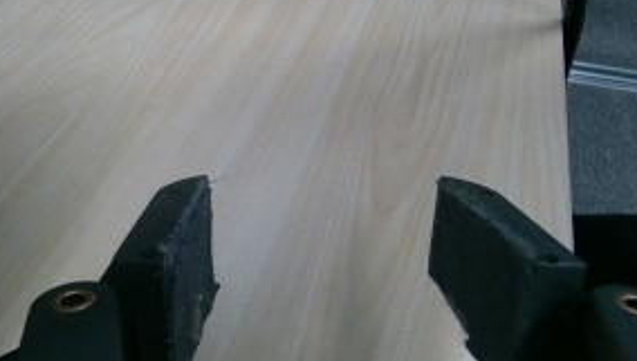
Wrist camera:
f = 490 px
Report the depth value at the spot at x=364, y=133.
approximately 225 mm
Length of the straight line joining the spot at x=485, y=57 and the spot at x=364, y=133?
approximately 88 mm
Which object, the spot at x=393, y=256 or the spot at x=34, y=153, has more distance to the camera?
the spot at x=34, y=153
